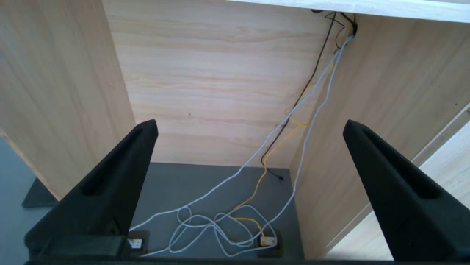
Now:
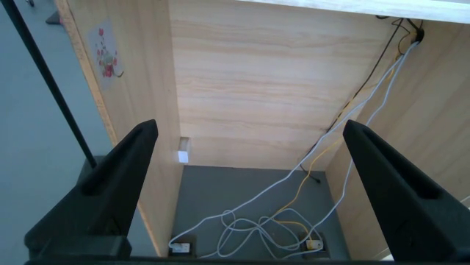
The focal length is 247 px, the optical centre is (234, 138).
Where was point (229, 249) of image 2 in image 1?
[181, 245]
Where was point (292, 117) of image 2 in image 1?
[246, 113]
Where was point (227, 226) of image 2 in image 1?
[181, 222]
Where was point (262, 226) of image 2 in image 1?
[217, 222]
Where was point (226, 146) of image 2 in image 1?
[185, 142]
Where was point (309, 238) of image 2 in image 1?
[262, 234]
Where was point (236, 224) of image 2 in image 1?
[192, 220]
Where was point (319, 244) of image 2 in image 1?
[273, 241]
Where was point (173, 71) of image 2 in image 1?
[117, 66]
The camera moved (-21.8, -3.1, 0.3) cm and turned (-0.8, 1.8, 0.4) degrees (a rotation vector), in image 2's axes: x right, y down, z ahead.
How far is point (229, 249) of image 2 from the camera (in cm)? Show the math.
Match in image 1: (181, 245)
Lens distortion: small
With the camera's turn undone = (181, 245) rotated by (0.8, -1.8, -0.4) degrees = (174, 242)
Parallax in x = 174 − 229 = -55 px
Pixels from centre = 174 − 234 = -60 px
Depth = (focal length × move right − pixels from centre × move ahead) ÷ parallax = (247 × (-21.8) − (-60) × 0.3) ÷ (-55) = (-5384.6 − (-18)) ÷ (-55) = -5366.6 ÷ (-55) = 97.6 cm
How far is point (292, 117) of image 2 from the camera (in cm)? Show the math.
Match in image 1: (246, 113)
Lens distortion: small
With the camera's turn undone = (246, 113) rotated by (0.8, -1.8, -0.4) degrees = (238, 109)
Parallax in x = 238 − 292 = -54 px
Pixels from centre = 238 − 234 = 4 px
Depth = (focal length × move right − pixels from centre × move ahead) ÷ parallax = (247 × (-21.8) − 4 × 0.3) ÷ (-54) = (-5384.6 − 1.2) ÷ (-54) = -5385.8 ÷ (-54) = 99.7 cm
